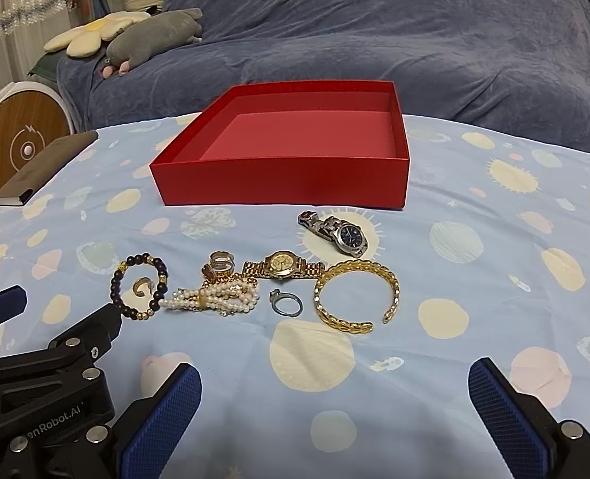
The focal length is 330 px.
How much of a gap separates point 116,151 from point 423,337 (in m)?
0.51

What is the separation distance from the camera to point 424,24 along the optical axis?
3.051 ft

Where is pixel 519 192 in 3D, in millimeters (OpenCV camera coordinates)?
(237, -56, 290)

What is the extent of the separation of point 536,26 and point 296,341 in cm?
142.2

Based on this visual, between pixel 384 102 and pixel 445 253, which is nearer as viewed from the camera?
pixel 445 253

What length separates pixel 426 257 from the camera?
0.774 feet

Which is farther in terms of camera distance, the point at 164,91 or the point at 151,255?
the point at 164,91

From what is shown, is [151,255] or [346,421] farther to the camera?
[151,255]

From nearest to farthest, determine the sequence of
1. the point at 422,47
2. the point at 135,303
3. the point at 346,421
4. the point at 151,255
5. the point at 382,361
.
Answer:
the point at 346,421 < the point at 382,361 < the point at 135,303 < the point at 151,255 < the point at 422,47

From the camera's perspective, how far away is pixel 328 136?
0.40 meters

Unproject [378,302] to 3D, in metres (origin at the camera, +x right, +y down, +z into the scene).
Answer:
(0.056, 0.042, 0.211)

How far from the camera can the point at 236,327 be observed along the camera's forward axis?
8.19 inches

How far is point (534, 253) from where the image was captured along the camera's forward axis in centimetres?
22.5

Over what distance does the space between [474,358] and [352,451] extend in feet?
0.31

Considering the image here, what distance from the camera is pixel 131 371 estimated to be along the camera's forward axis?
18.8cm

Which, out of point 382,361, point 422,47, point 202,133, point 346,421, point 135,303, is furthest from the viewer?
point 422,47

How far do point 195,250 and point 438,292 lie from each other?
19.3cm

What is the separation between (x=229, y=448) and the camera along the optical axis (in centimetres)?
14.9

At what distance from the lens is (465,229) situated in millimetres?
254

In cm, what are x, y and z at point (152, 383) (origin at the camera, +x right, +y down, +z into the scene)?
(-9.3, 8.9, 18.0)

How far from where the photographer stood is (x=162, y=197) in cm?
31.6

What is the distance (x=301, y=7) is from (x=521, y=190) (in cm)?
115.0

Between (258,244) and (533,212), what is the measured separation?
266 mm
